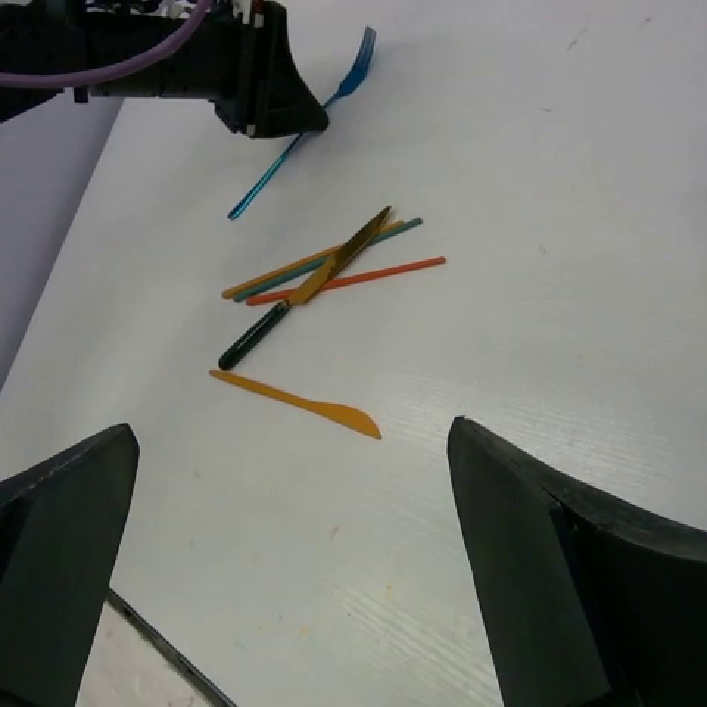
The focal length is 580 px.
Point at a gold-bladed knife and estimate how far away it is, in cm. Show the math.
Position in the image: (357, 243)
Opposite edges: (220, 367), (389, 214)
Span in the image = sqrt((389 - 220)**2 + (367 - 214)**2) = 228 px
Real span ~ 19.0 cm
Depth = focal length * real span / span in the image = 580 * 19.0 / 228 = 48.3 cm
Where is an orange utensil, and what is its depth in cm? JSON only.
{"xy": [346, 416], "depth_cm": 41.3}
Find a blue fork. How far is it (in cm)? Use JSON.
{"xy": [357, 74], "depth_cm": 51.2}
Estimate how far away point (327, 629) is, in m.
0.371
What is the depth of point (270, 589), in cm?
40.9
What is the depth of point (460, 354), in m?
0.372
